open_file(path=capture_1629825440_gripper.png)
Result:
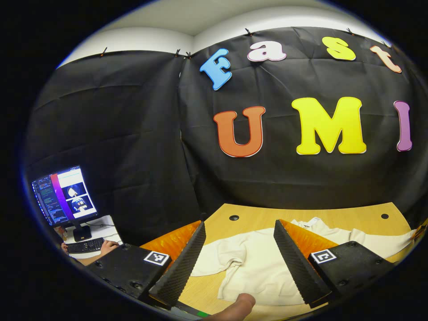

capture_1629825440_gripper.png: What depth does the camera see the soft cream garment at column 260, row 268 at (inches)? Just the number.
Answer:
12.6
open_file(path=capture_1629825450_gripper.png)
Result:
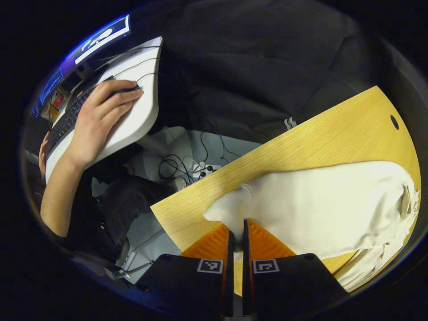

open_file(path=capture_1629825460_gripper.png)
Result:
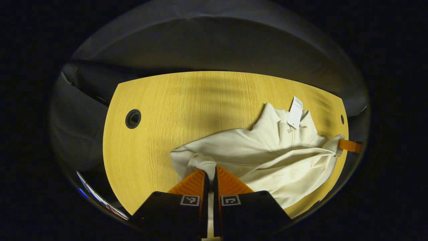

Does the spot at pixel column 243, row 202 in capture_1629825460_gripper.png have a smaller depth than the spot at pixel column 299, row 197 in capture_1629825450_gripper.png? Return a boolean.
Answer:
True
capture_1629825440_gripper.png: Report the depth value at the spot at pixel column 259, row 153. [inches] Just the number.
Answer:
26.5
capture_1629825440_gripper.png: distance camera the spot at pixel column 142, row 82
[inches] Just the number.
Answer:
29.1
